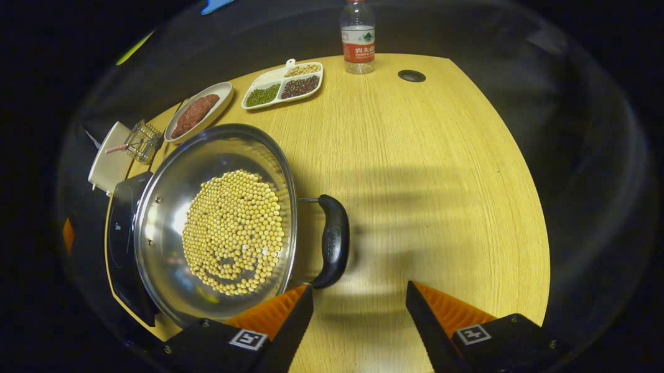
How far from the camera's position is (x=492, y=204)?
0.20 m

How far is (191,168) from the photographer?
26.5 centimetres

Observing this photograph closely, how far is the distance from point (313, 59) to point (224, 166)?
382mm

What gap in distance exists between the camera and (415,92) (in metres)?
0.31

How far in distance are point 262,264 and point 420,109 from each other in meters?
0.35

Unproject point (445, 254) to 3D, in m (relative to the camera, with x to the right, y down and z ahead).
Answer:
(0.127, 0.086, 0.186)

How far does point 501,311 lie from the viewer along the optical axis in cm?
13.0

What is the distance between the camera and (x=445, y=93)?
29.9 centimetres

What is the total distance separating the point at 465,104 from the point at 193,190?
507mm

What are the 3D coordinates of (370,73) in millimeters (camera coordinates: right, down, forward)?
(72, -276, 354)

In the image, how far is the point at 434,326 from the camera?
71 mm

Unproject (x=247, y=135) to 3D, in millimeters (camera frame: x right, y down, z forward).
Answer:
(-106, -73, 227)

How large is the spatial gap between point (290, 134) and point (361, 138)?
113 mm

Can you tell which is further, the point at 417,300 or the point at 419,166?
the point at 419,166

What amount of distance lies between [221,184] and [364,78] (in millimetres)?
343

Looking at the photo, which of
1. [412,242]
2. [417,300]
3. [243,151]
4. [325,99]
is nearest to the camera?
[417,300]

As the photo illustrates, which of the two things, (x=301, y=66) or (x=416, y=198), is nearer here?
(x=416, y=198)

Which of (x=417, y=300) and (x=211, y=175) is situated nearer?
(x=417, y=300)

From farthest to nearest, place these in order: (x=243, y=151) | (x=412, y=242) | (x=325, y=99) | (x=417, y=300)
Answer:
1. (x=325, y=99)
2. (x=243, y=151)
3. (x=412, y=242)
4. (x=417, y=300)

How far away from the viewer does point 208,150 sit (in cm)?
26.2

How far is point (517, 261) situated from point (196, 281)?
448mm

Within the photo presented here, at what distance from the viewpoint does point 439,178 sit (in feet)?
0.75

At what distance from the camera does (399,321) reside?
0.528 feet
